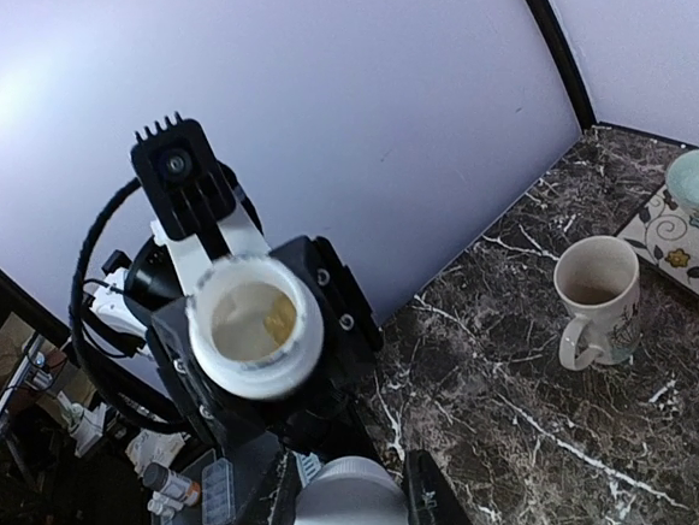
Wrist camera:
What's the camera depth reading for the point at (173, 78)? Use centimeters. 49.5 centimeters.
How much distance separates the camera from the point at (114, 189)? Use centimeters. 52.2 centimeters.
Of the point at (53, 261) and the point at (373, 275), which one is farther from the camera? The point at (373, 275).
Which is further off, the point at (54, 519) or the point at (640, 17)? The point at (54, 519).
Estimate the camera's range to the point at (338, 17). Use centimeters. 53.4 centimeters.
If I drew a straight line from the point at (640, 17) to the point at (373, 275), how long would it be? Use centimeters. 63.6 centimeters.
